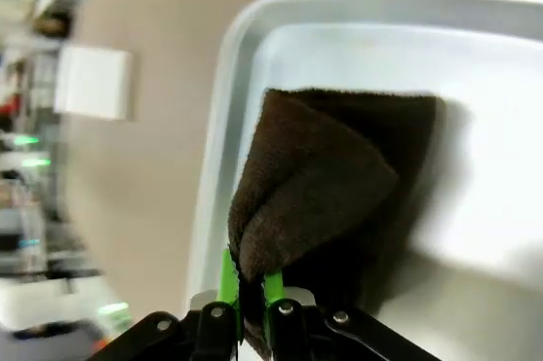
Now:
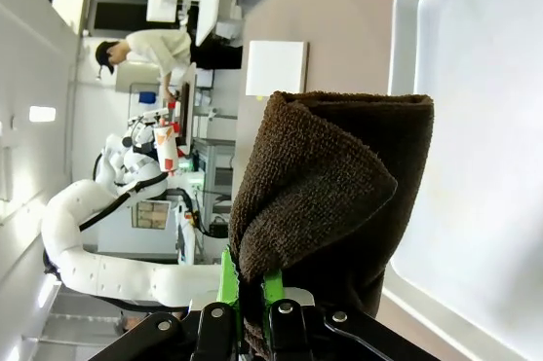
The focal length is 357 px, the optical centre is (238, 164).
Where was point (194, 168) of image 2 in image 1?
[41, 144]
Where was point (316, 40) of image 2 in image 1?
[146, 52]
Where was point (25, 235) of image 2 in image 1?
out of view
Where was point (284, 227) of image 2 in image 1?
moved
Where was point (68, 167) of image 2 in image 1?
out of view
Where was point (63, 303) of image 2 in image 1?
out of view
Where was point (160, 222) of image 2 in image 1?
[6, 201]
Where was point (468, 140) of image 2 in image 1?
hidden
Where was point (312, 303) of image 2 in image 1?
on the gripper
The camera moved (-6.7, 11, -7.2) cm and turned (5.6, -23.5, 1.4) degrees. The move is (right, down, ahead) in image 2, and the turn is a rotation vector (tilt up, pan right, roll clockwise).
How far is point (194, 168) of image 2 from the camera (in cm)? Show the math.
Same point in image 1: (41, 144)
Lens distortion: too large to triangulate
Depth ≈ 271.6 cm
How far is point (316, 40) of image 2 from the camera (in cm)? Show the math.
Same point in image 1: (146, 52)
Lens distortion: too large to triangulate
Depth ≈ 60.0 cm
